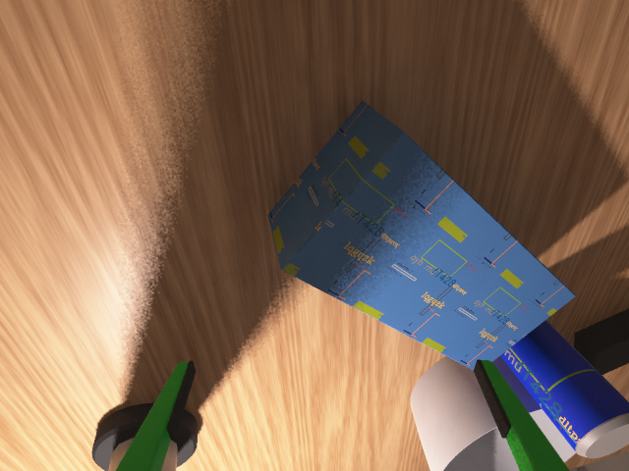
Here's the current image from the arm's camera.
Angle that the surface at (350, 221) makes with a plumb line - 90 deg
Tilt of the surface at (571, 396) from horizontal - 90 deg
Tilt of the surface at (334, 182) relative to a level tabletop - 90 deg
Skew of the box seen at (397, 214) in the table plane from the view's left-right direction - 41 deg
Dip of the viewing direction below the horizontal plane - 55 deg
